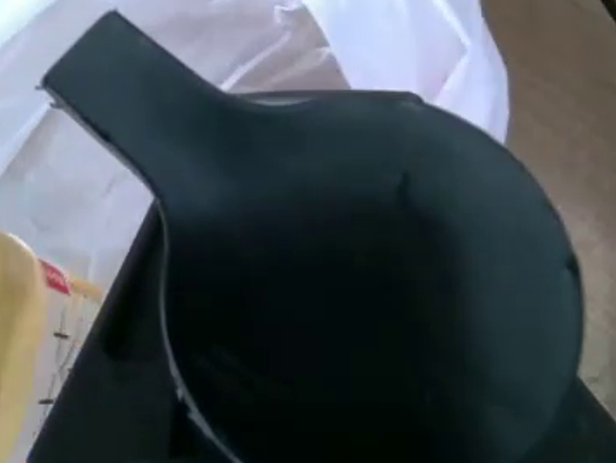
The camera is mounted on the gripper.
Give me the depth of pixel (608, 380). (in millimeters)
252
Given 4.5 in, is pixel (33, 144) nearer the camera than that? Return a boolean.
False
